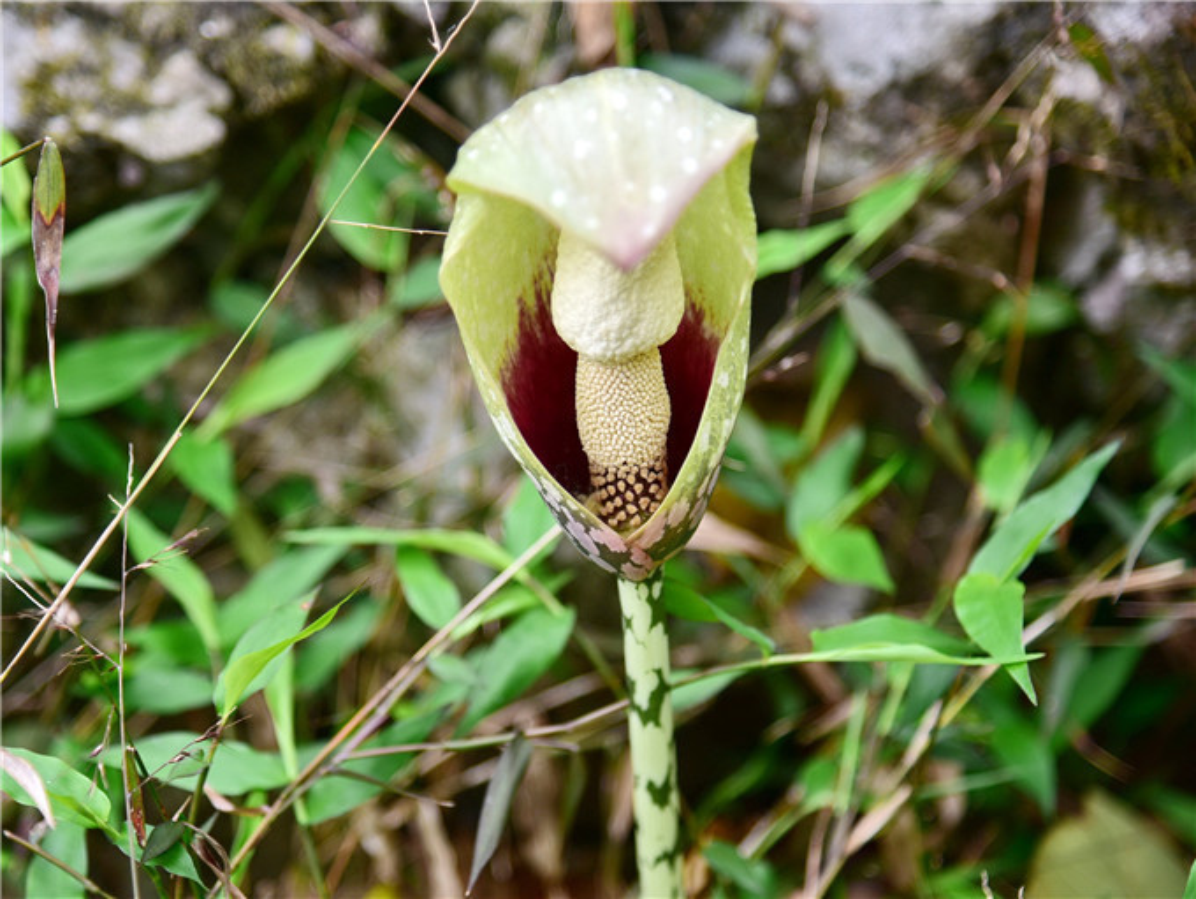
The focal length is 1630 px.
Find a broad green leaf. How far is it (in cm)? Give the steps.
Location: (115, 366)
Edge pixels: (46, 394), (204, 331)
Span in pixels = sqrt((204 - 46)**2 + (394 - 331)**2) = 170 px
Actual span ~ 6.3 cm
Distance from the camera = focal length * actual span / span in pixels = 1630 * 6.3 / 170 = 60.4 cm
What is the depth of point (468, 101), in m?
0.663
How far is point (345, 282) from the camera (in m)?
0.683
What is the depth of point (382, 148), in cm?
63.2
